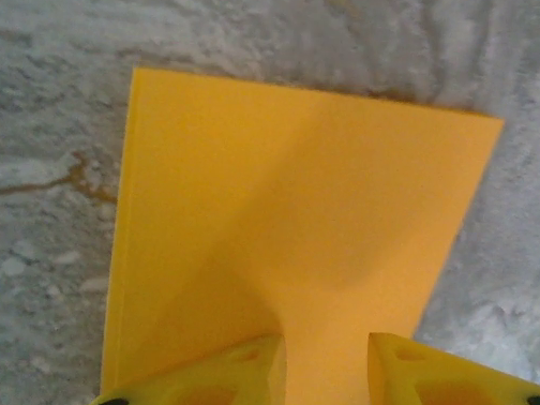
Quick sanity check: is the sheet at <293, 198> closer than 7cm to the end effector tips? Yes
